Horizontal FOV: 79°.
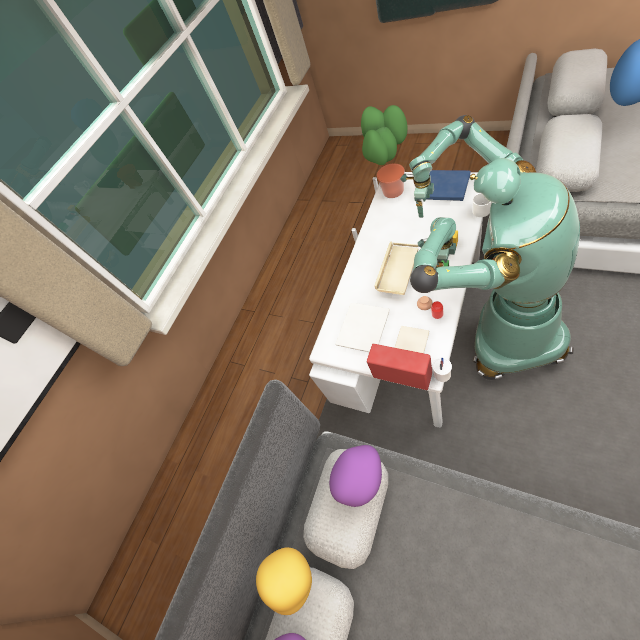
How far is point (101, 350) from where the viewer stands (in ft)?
5.95

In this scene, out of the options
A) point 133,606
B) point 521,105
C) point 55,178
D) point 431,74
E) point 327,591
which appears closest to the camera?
point 327,591

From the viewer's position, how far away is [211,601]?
4.116 ft

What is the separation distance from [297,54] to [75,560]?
138.06 inches

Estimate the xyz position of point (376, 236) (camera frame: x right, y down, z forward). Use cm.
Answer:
(30.8, -45.5, 212.5)

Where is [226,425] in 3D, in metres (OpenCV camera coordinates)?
(-0.625, 0.706, 2.610)

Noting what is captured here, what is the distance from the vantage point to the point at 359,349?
1788mm

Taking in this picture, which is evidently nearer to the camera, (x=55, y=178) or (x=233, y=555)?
(x=233, y=555)

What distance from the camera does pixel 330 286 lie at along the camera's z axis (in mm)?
2963

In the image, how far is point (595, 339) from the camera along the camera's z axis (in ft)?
7.21

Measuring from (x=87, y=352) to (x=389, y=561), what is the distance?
5.603 feet

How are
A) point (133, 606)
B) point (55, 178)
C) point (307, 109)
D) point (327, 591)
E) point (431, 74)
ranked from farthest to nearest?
1. point (307, 109)
2. point (431, 74)
3. point (133, 606)
4. point (55, 178)
5. point (327, 591)

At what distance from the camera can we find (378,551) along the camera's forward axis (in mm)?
1487

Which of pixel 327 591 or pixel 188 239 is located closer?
pixel 327 591

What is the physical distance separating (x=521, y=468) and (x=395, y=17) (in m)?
3.05

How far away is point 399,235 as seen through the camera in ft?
6.83

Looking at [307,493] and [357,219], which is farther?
[357,219]

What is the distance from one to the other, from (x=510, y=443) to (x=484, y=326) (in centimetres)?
63.3

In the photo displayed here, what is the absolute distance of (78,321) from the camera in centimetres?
168.3

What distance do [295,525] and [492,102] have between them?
10.992 ft

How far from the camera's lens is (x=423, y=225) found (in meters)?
2.07

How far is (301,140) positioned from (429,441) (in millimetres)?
2753

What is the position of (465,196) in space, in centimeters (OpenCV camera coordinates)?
(78.0, -66.2, 209.0)
